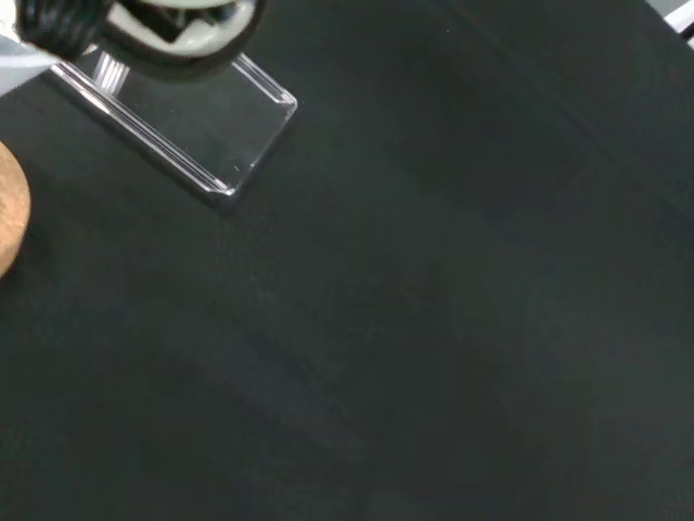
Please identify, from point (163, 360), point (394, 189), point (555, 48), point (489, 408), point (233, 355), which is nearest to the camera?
point (163, 360)

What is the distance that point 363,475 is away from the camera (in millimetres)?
357

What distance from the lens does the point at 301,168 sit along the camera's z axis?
41.7 centimetres

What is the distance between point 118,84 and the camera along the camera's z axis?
365 mm

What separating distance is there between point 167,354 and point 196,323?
2.3cm

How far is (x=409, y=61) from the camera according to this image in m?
0.52

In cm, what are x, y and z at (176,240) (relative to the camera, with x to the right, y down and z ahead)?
(-9.2, -1.1, 35.0)

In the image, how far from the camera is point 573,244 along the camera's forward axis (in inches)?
21.49

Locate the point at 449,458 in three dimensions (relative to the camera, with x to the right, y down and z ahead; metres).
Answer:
(0.059, 0.116, 0.393)

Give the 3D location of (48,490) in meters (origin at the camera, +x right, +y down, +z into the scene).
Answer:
(-0.124, 0.094, 0.275)

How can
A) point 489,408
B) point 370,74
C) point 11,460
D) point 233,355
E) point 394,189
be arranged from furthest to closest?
point 370,74 > point 394,189 > point 489,408 > point 233,355 > point 11,460

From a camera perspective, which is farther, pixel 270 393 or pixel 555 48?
pixel 555 48

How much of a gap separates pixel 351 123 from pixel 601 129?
307 mm

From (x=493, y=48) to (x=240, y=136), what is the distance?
0.980 ft

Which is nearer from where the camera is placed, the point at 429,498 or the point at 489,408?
the point at 429,498

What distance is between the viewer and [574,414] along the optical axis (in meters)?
0.47

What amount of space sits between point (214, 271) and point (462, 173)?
0.23 meters

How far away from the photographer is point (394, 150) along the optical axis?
471 mm

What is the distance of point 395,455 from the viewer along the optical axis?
0.37 metres

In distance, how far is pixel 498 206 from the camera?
51.1 centimetres

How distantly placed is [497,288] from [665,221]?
26.6 centimetres

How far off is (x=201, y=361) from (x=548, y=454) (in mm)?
242

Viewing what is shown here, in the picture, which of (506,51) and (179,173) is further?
(506,51)
